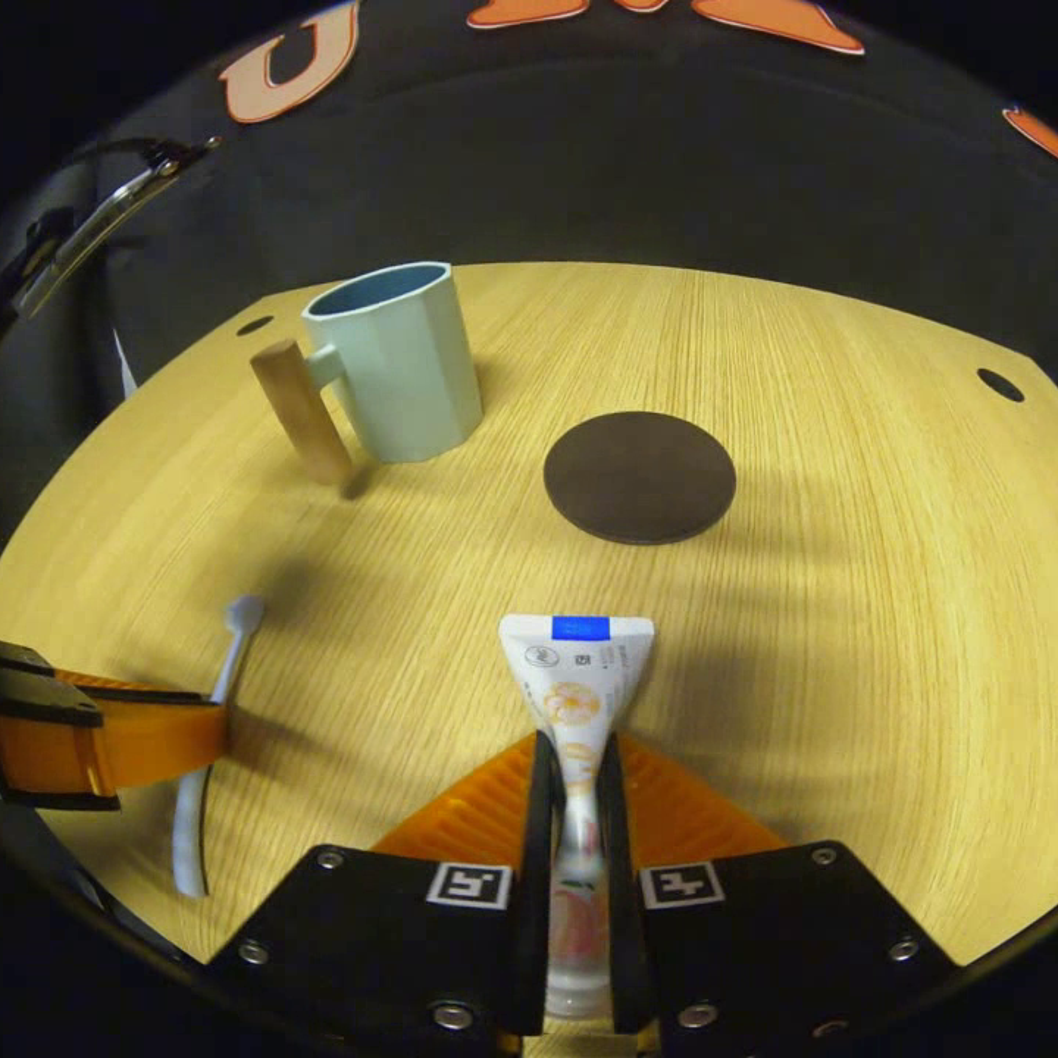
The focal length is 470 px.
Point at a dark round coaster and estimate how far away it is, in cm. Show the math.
Location: (639, 476)
Endpoints: (544, 479), (736, 479)
Apparent size = 736 - 544 = 192 px
Real size ~ 8.7 cm
Distance = focal length * real size / apparent size = 470 * 8.7 / 192 = 21.3 cm
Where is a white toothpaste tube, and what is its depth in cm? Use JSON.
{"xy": [578, 669], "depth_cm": 13.9}
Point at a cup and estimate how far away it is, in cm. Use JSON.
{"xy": [396, 360], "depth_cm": 17.8}
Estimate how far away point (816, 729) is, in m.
0.133
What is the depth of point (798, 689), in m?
0.143
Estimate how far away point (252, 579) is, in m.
0.188
